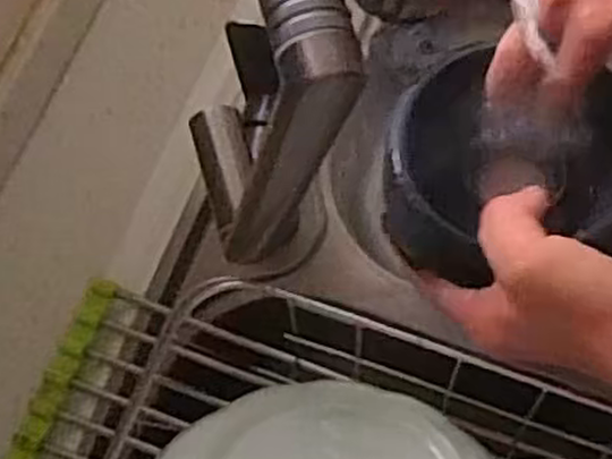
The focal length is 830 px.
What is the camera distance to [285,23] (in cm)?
25.5

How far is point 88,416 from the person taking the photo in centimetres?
53.6

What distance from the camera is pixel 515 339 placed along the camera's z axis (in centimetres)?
39.9

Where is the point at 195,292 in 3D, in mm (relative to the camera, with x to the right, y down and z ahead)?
(-68, 40, 548)

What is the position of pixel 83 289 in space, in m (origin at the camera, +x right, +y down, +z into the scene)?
(-0.142, 0.038, 0.573)

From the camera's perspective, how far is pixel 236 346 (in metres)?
0.53

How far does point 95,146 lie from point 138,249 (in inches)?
3.23

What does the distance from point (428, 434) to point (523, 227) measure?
129mm

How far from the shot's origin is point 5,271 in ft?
1.90

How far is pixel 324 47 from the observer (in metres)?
0.25

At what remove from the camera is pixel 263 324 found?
54.1 cm

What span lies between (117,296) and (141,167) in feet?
0.30

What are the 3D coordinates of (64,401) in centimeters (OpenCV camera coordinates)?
(-14.4, 10.4, 54.1)

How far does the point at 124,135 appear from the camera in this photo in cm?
59.5

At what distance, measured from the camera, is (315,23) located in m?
0.25

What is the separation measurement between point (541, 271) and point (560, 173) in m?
0.11
